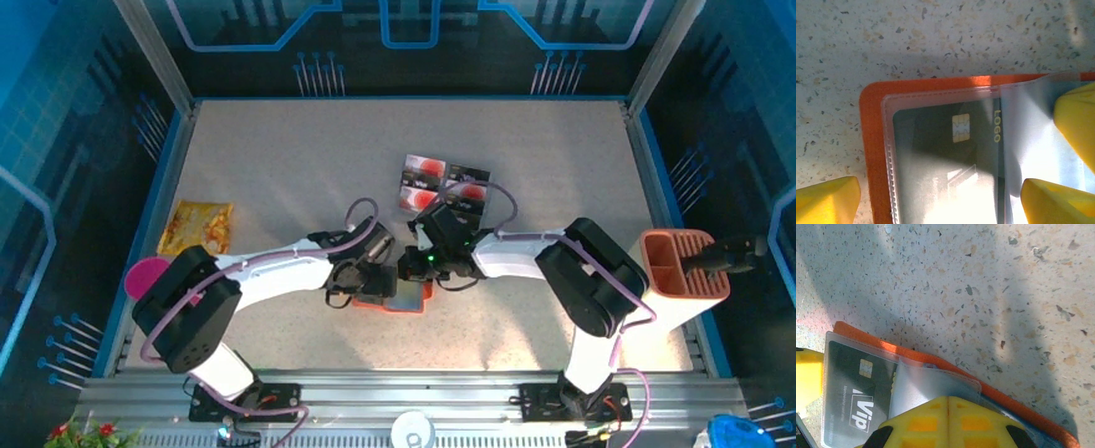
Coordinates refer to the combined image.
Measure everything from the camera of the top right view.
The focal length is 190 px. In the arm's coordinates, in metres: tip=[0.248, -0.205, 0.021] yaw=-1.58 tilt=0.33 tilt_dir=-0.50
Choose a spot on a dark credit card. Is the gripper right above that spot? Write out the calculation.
Dark credit card: pixel (947, 133)
Where the gripper would land: (939, 188)
Gap right in the image: about 0.001 m
Gap up in the image: about 0.031 m
Image right, in the arm's axes = (cos(yaw), sin(yaw)) = (cos(-1.58), sin(-1.58)) = (-0.009, -1.000)
Image up, in the arm's axes = (-sin(yaw), cos(yaw)) = (1.000, -0.009)
Move = gap right * image right + gap up * image up = 0.001 * (-0.009, -1.000) + 0.031 * (1.000, -0.009) = (0.031, -0.001) m
Goal = tip + move = (0.248, -0.205) + (0.031, -0.001) = (0.279, -0.206) m
Length of the move = sqrt(0.031^2 + (-0.001)^2) = 0.031 m
Lined up (within 0.02 m)? 0.031 >= 0.02, so no
